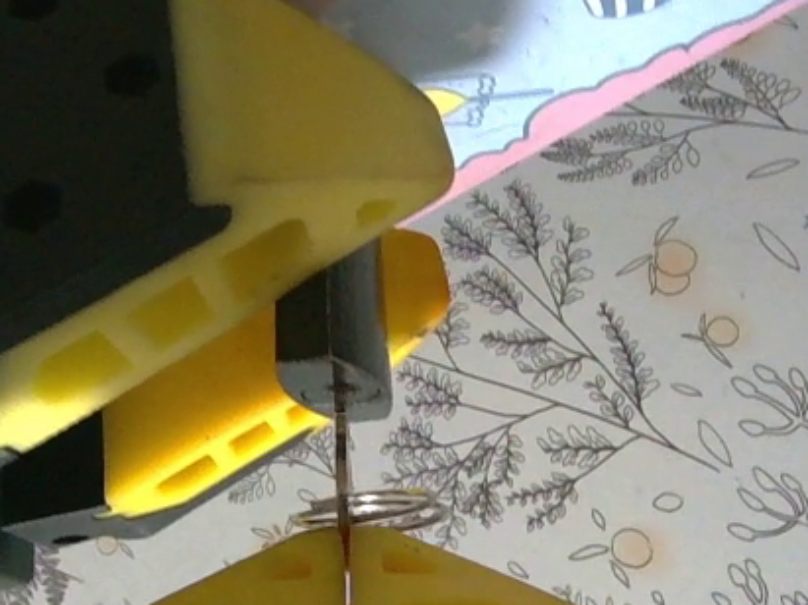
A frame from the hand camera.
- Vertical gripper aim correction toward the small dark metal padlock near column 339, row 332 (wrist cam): Up
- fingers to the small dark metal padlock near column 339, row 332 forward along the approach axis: 1.3 centimetres
